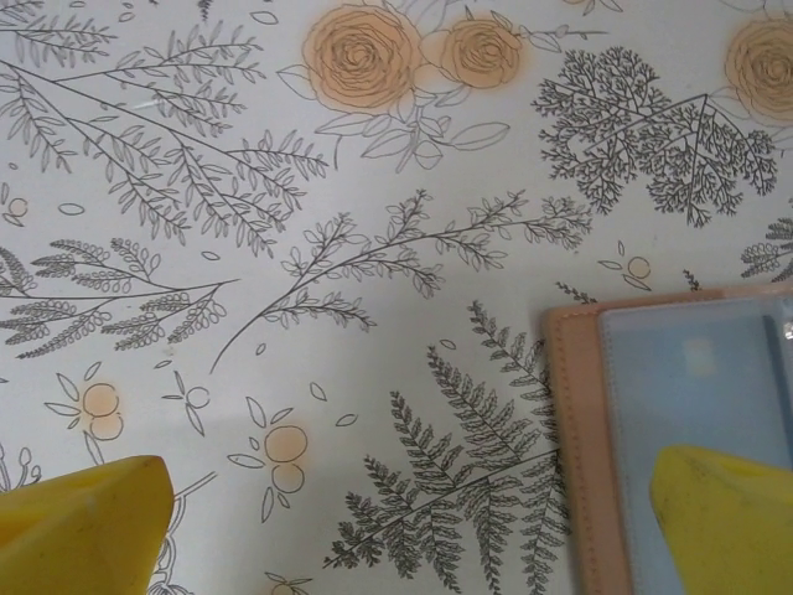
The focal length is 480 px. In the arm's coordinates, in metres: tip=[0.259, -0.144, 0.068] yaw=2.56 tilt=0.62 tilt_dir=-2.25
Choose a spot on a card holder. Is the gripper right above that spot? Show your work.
Card holder: pixel (653, 372)
Going straight down, the gripper lands at: (396, 440)
Gap right in the image ≈ 0.081 m
Gap up in the image ≈ 0.019 m
Image right, in the arm's axes = (cos(yaw), sin(yaw)) = (cos(2.56), sin(2.56)) = (-0.836, 0.549)
Image up, in the arm's axes = (-sin(yaw), cos(yaw)) = (-0.549, -0.836)
Move = gap right × image right + gap up × image up = 0.081 × (-0.836, 0.549) + 0.019 × (-0.549, -0.836) = (-0.078, 0.029) m
Goal = tip + move = (0.259, -0.144) + (-0.078, 0.029) = (0.181, -0.115) m
Length of the move = √((-0.078)² + 0.029²) = 0.083 m
Lined up (within 0.02 m)? 0.083 ≥ 0.02, so no
